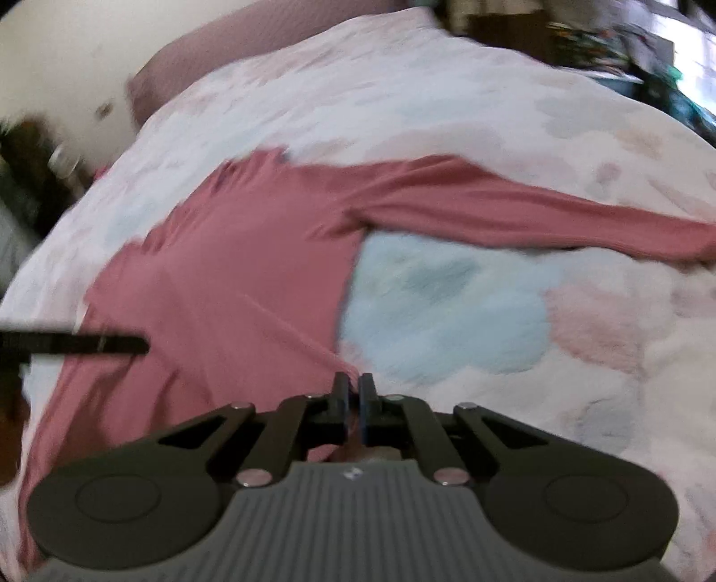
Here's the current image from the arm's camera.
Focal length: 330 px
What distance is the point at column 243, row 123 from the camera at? 744mm
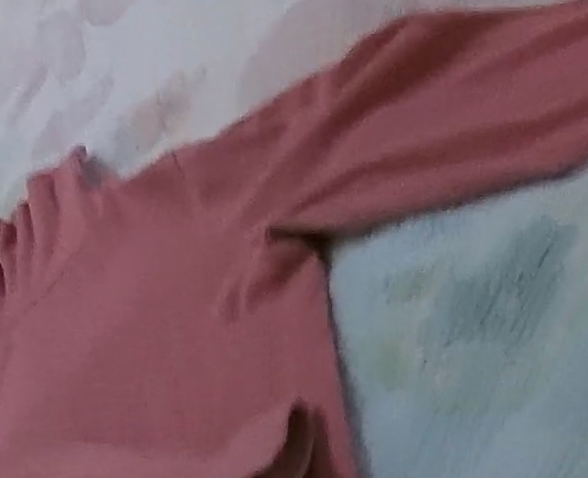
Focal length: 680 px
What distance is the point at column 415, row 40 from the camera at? 320mm
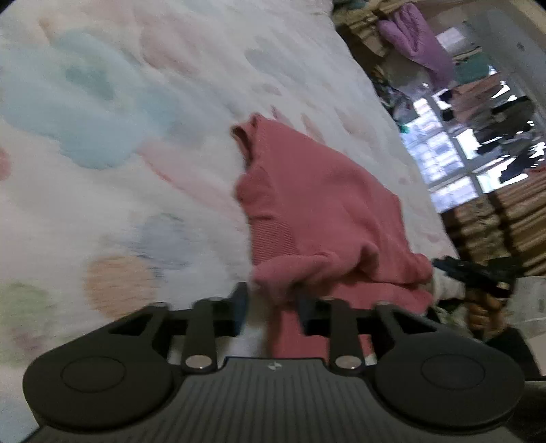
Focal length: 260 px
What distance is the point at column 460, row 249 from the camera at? 1093mm
